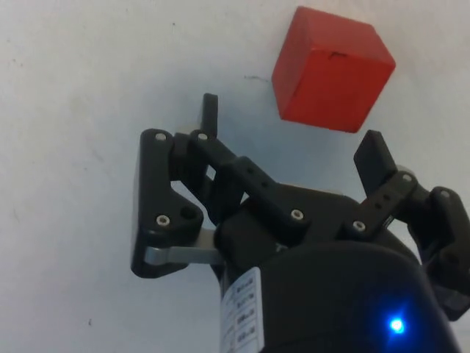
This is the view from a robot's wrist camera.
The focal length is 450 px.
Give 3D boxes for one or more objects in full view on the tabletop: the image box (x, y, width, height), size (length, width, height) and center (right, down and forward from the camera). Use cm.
red cube: [272, 7, 123, 125]; [4.9, 4.8, 5.2]; [5.4, -6.5, 26.7] cm

